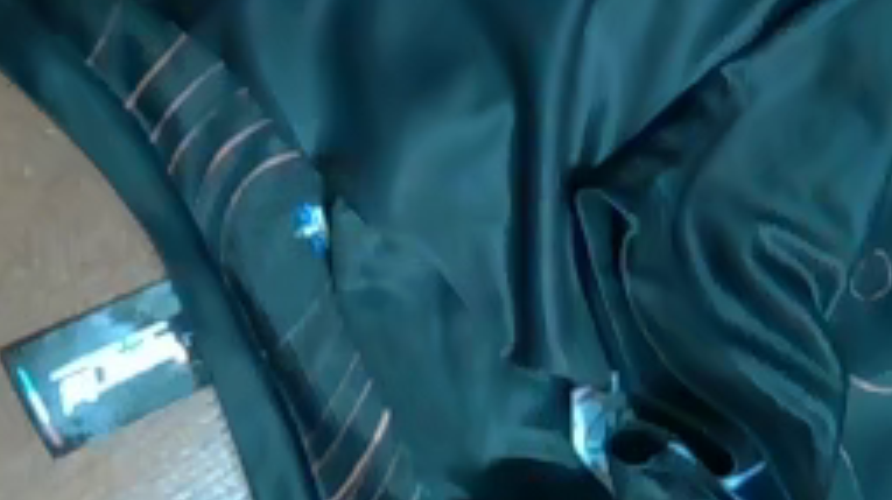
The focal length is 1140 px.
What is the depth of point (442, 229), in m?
0.29
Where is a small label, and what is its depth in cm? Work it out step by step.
Position in the image: (96, 375)
Edges: (25, 405), (188, 333)
Size in the image = √((188 − 25)² + (405 − 333)²) = 178 px
Actual size ≈ 4.5 cm
Depth = focal length × actual size / size in the image = 1140 × 4.5 / 178 = 28.8 cm
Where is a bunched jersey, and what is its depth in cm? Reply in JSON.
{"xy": [627, 225], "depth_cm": 30.2}
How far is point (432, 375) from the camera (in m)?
0.30
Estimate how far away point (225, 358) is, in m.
0.29
